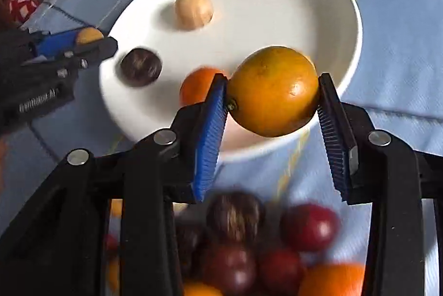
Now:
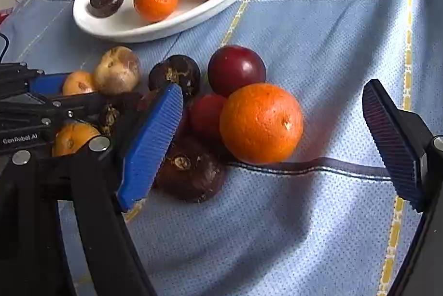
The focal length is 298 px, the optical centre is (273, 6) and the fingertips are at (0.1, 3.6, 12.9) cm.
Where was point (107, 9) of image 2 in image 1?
[141, 82]
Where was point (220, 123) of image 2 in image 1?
out of view
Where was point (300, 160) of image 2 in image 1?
out of view
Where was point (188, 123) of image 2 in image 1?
[258, 274]
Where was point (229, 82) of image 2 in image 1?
[304, 245]
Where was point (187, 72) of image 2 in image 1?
[253, 216]
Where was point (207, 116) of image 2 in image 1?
[280, 277]
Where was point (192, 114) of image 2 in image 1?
[261, 264]
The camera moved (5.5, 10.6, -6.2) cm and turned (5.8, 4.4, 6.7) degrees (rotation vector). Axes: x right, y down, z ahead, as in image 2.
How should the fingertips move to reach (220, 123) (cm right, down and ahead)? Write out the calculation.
Match in image 1: out of view, so can't triangulate
Estimated depth: about 15.2 cm
Right of the camera: about -2.9 cm
Down from the camera: about 6.4 cm
Offset = (right, down, depth) - fingertips = (-2.9, 6.4, 15.2) - (0.1, 3.6, 12.9) = (-3.0, 2.8, 2.3) cm
Would the fingertips close on that exact spot? no
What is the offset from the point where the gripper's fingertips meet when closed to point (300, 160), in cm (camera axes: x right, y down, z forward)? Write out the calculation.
Match in image 1: out of view, so can't triangulate
Estimated depth: about 15.4 cm
Right of the camera: about 1.5 cm
Down from the camera: about 8.8 cm
Offset = (right, down, depth) - fingertips = (1.5, 8.8, 15.4) - (0.1, 3.6, 12.9) = (1.4, 5.2, 2.5) cm
Would the fingertips close on that exact spot? no
